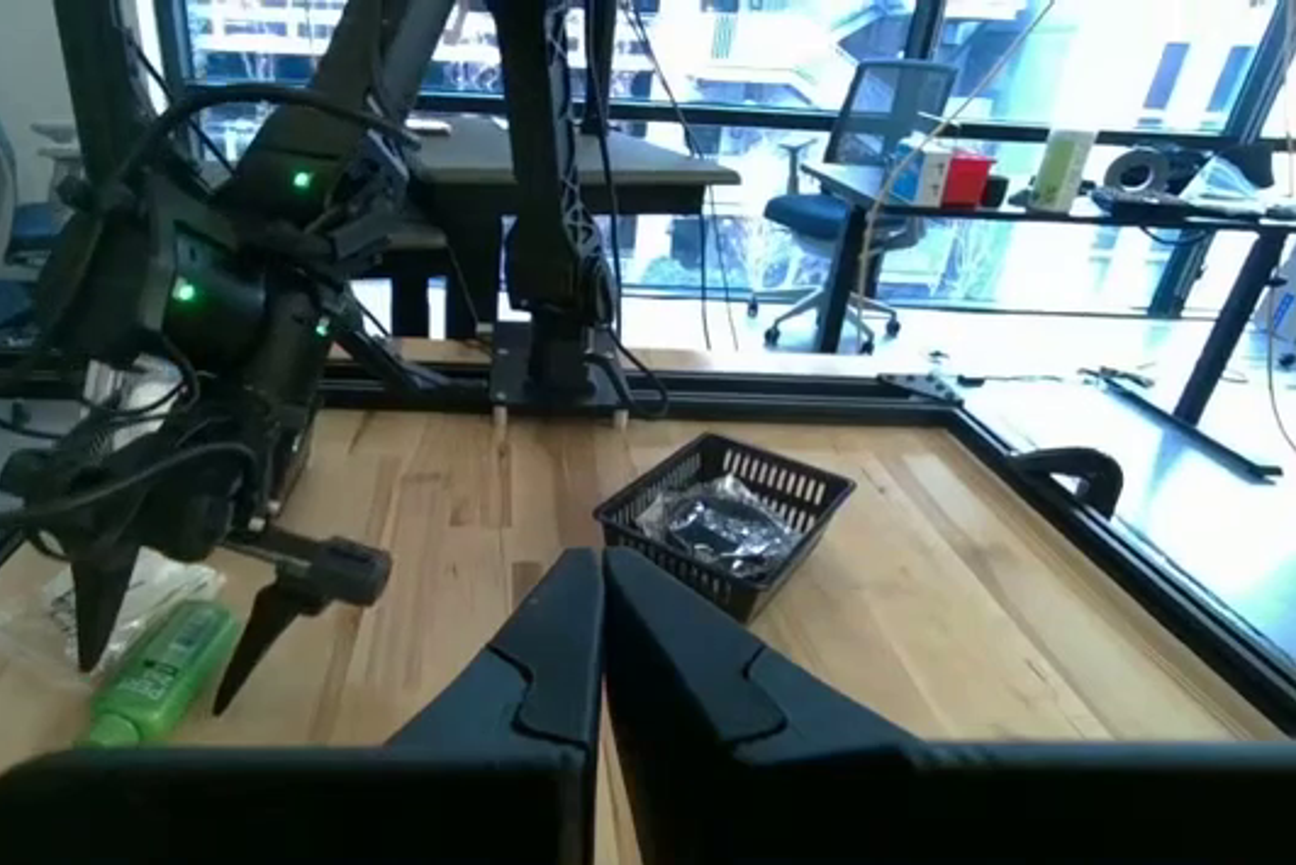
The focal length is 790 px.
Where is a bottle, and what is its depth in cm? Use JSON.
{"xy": [162, 678], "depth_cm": 37.7}
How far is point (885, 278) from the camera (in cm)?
367.1
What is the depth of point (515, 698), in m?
0.07
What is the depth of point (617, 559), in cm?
10.1
